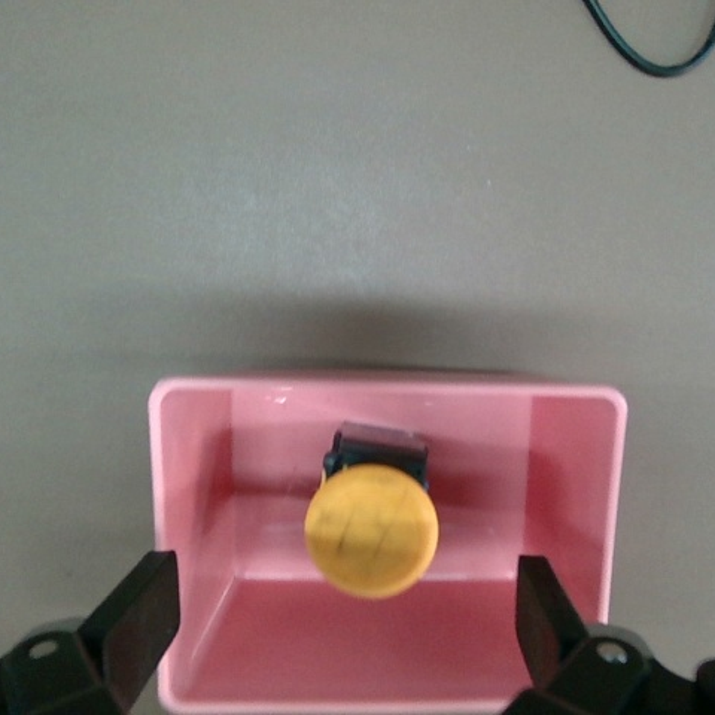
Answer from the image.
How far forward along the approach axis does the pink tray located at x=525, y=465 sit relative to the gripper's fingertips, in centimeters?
Close to 8.7 centimeters.

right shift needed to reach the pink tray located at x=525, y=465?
yes

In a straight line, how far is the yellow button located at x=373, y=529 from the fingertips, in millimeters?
Around 13 millimeters to the yellow button located at x=373, y=529.

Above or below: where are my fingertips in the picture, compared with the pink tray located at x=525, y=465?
The fingertips appear below the pink tray located at x=525, y=465 in the picture.

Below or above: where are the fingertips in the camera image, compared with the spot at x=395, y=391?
In the camera image, the fingertips are below the spot at x=395, y=391.

